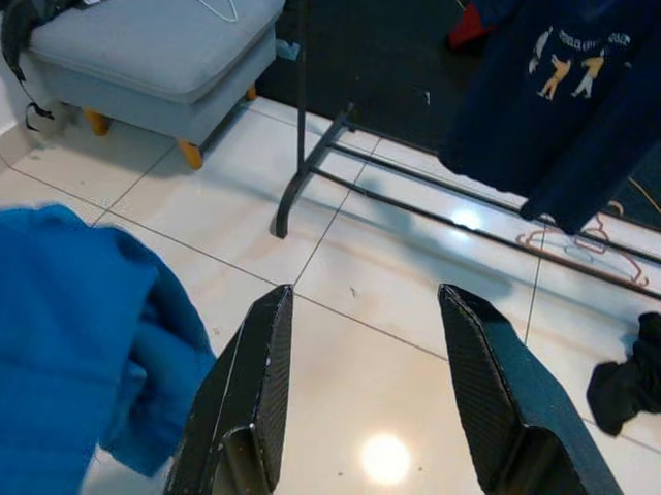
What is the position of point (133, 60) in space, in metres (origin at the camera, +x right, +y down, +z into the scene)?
(-0.439, -0.407, 0.928)

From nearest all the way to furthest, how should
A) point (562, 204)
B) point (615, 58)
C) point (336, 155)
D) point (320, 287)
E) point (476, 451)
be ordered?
point (476, 451) → point (615, 58) → point (562, 204) → point (320, 287) → point (336, 155)

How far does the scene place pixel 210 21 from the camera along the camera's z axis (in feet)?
3.424

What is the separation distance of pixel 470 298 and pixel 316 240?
1023mm

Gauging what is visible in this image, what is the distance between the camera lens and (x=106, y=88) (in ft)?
3.310

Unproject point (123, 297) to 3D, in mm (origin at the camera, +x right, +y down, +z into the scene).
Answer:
(-90, 24, 182)

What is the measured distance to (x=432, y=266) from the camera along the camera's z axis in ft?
3.603

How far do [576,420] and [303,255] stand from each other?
3.370ft

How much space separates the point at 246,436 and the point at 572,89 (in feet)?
2.520

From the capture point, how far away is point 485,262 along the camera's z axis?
111.9 centimetres

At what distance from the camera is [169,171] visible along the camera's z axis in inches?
48.68

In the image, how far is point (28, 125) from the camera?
1.143m

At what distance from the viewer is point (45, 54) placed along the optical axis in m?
0.978

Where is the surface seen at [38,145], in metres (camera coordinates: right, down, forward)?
(-0.886, -0.294, 1.265)

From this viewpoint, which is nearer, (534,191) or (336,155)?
(534,191)

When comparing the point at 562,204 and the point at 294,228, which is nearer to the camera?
the point at 562,204

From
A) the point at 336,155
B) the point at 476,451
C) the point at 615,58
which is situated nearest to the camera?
the point at 476,451

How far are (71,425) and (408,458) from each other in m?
0.825

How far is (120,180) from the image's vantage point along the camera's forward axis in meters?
1.206

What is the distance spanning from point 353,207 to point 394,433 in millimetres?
602

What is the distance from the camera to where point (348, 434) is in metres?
0.860

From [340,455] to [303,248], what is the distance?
501 millimetres

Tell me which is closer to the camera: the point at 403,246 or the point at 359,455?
the point at 359,455
